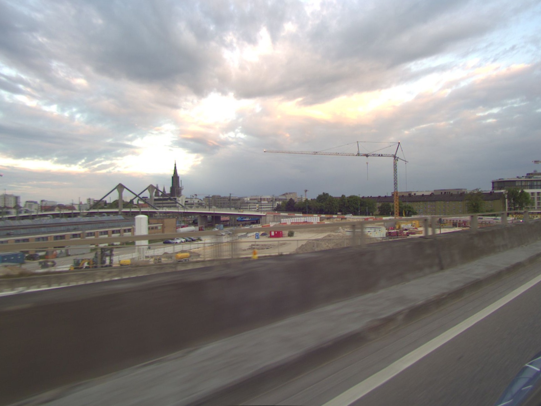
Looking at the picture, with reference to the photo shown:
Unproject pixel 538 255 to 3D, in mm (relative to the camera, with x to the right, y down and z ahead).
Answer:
(6522, 1225, 8273)

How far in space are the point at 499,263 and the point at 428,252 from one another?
2178mm

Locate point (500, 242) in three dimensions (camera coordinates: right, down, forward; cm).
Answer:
(581, 95, 857)

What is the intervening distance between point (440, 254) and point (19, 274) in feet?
183

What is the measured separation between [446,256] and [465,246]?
92cm

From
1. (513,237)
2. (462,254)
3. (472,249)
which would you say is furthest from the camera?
(513,237)

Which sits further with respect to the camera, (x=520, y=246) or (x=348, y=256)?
(x=348, y=256)

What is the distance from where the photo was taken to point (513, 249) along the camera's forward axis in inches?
348

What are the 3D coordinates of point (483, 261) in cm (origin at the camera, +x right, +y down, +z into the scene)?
(455, 119, 726)

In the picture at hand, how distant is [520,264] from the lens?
7.26 metres

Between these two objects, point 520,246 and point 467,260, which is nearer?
point 467,260

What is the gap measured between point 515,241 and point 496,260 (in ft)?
8.49

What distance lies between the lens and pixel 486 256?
7.72m

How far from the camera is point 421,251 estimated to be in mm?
5897

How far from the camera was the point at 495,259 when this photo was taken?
747 centimetres

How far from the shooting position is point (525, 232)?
33.3ft

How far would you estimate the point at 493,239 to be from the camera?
326 inches

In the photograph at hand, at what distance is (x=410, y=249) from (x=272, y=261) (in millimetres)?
14371

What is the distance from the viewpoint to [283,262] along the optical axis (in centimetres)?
2022

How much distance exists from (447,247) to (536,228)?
6724mm

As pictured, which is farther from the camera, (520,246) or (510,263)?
(520,246)

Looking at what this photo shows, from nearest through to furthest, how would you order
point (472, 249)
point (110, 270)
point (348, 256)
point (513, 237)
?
point (472, 249) < point (513, 237) < point (348, 256) < point (110, 270)

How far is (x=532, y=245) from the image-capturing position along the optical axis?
9555mm
